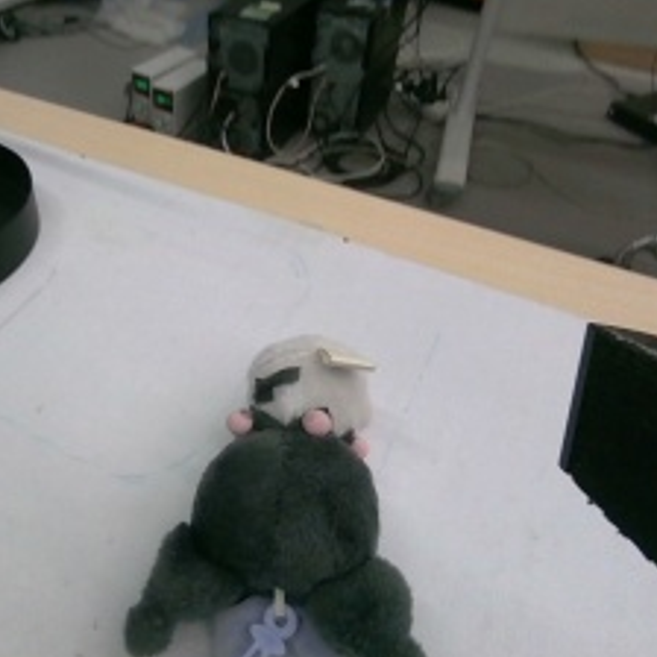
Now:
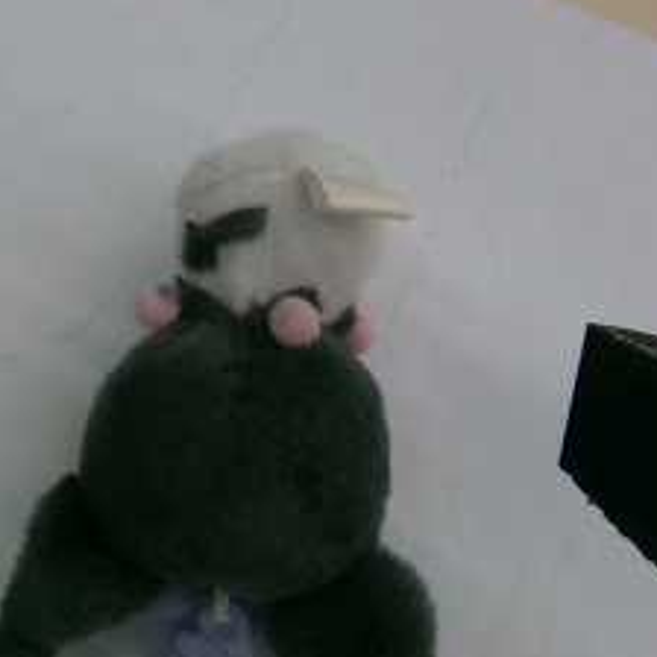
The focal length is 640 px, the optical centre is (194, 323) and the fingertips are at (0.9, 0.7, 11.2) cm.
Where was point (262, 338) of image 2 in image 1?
[299, 432]
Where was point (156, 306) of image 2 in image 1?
[240, 420]
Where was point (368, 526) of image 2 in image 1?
[364, 532]
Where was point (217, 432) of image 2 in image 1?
[275, 473]
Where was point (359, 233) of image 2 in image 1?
[352, 382]
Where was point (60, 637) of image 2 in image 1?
[179, 611]
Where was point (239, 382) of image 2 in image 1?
[288, 448]
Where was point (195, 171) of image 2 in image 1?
[259, 355]
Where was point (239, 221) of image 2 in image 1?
[285, 374]
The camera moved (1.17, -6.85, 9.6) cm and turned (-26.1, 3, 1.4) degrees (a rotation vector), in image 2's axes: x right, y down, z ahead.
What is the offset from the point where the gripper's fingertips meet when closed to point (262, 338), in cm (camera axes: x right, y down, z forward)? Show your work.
Same point in image 1: (299, 432)
Lens distortion: small
Corrected for the turn = (299, 432) rotated by (26.1, -3, -1.4) degrees = (266, 132)
Shift in y = 132 − 338 = -206 px
Pixels from centre = 132 − 323 = -191 px
Depth = (focal length × move down − pixels from centre × move ahead) / shift = (640 × (-6.85) − (-191) × 9.6) / (-206) = (-4384 − (-1833.6)) / (-206) = -2550.4 / (-206) = 12.4 cm
Right of the camera = (x − centre x) × depth / focal length = (262 − 194) × 12.4 / 640 = 1.3 cm
Down from the camera = (y − centre y) × depth / focal length = (338 − 323) × 12.4 / 640 = 0.3 cm
From the fingertips = (right, down, depth) − fingertips = (1.3, 0.3, 12.4) − (0.9, 0.7, 11.2) = (0.4, -0.4, 1.2) cm
Would the fingertips close on that exact spot? maybe
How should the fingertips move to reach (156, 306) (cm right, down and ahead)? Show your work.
Same point in image 1: (240, 420)
Lens distortion: small
Corrected for the turn = (240, 420) rotated by (26.1, -3, -1.4) degrees = (206, 121)
Shift in y = 121 − 306 = -185 px
Pixels from centre = 121 − 323 = -202 px
Depth = (focal length × move down − pixels from centre × move ahead) / shift = (640 × (-6.85) − (-202) × 9.6) / (-185) = (-4384 − (-1939.2)) / (-185) = -2444.8 / (-185) = 13.2 cm
Right of the camera = (x − centre x) × depth / focal length = (156 − 194) × 13.2 / 640 = -0.8 cm
Down from the camera = (y − centre y) × depth / focal length = (306 − 323) × 13.2 / 640 = -0.4 cm
From the fingertips = (right, down, depth) − fingertips = (-0.8, -0.4, 13.2) − (0.9, 0.7, 11.2) = (-1.7, -1.1, 2.0) cm
Would the fingertips close on that exact spot? no
